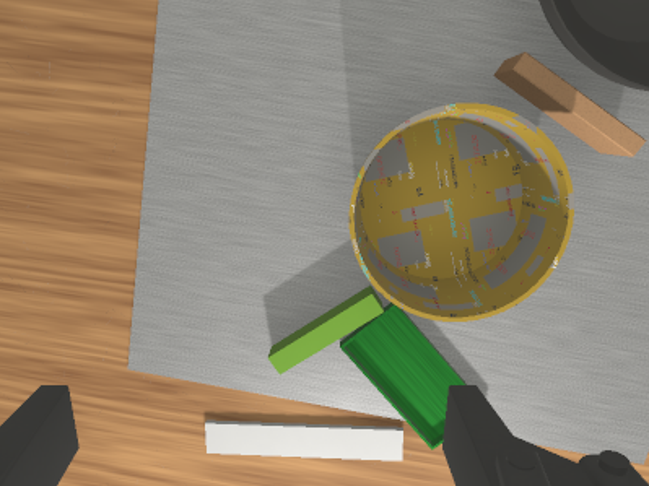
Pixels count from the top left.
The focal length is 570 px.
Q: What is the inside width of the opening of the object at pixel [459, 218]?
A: ~117 mm
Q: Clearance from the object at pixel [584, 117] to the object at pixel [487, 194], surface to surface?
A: ~24 mm
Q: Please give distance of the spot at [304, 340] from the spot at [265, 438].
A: ~97 mm
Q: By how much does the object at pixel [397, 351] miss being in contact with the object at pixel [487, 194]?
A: ~20 mm
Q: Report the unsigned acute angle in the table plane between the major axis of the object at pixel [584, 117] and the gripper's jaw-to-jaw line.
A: ~34 deg
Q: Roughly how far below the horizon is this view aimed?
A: ~78 deg
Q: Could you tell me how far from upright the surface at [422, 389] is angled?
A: ~90 deg
